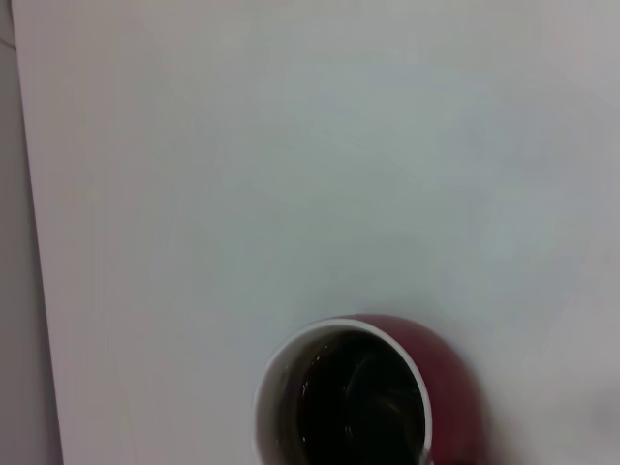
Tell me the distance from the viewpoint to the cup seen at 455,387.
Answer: Approximately 11.6 inches.
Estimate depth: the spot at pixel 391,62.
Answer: Approximately 13.8 inches.
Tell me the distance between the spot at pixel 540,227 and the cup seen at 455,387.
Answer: Approximately 3.5 inches.
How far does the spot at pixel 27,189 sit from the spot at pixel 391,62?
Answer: Approximately 12.2 inches.
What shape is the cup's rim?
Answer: Round, like a circle
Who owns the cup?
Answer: The photo can't show who owns the cup.
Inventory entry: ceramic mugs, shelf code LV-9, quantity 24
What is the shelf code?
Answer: LV-9
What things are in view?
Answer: A red cup with a white inside, on a pale flat surface
